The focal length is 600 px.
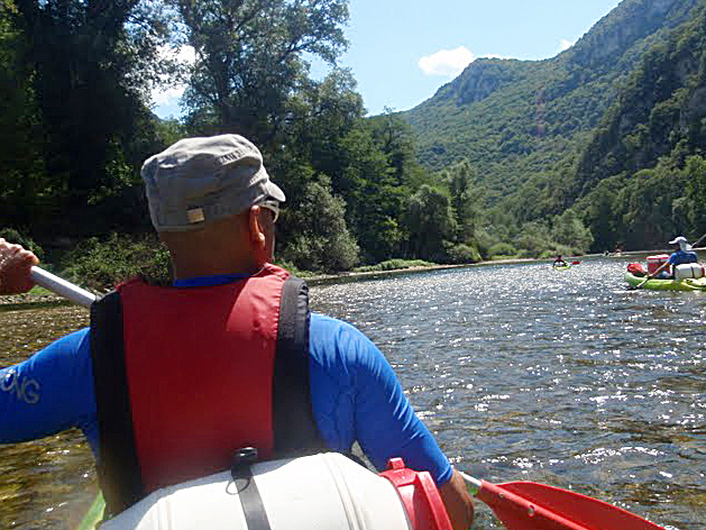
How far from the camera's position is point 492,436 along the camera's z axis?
5.12 metres

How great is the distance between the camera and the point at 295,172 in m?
36.2

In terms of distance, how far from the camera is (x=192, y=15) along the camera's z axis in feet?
108

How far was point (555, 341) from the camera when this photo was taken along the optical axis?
30.8 feet

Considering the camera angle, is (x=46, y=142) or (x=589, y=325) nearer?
(x=589, y=325)

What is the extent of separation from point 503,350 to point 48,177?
2530 centimetres

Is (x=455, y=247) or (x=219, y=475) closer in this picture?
(x=219, y=475)

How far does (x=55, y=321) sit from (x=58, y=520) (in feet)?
37.2

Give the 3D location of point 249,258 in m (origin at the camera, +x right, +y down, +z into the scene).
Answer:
(-0.27, -0.02, 1.60)

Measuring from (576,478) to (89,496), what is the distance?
3.38 metres

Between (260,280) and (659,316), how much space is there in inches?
462

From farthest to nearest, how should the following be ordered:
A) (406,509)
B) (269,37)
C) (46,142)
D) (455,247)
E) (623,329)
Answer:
(455,247) → (269,37) → (46,142) → (623,329) → (406,509)

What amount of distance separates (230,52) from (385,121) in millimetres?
30047

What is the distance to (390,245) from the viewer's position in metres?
49.0

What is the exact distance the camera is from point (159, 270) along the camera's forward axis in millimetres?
24891

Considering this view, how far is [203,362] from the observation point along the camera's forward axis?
1.40 metres

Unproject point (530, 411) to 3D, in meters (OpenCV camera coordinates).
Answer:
(1.73, 1.43, 5.76)

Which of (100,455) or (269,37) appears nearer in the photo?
(100,455)

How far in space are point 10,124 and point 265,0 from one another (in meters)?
15.5

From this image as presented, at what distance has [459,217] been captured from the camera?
5855 centimetres

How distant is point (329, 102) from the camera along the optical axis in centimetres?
3781

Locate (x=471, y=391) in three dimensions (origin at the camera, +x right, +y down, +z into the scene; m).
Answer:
(1.34, 1.42, 6.67)

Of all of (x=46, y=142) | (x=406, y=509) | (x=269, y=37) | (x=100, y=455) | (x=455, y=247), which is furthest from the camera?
(x=455, y=247)
